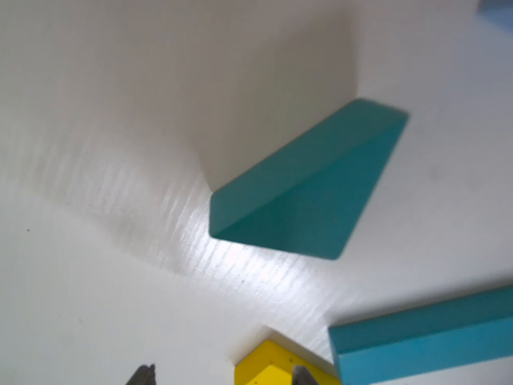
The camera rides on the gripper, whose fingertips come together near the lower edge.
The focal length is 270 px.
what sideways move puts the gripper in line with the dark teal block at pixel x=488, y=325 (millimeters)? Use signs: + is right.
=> +117
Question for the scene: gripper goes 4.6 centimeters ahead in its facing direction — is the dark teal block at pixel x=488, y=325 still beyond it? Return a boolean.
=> false
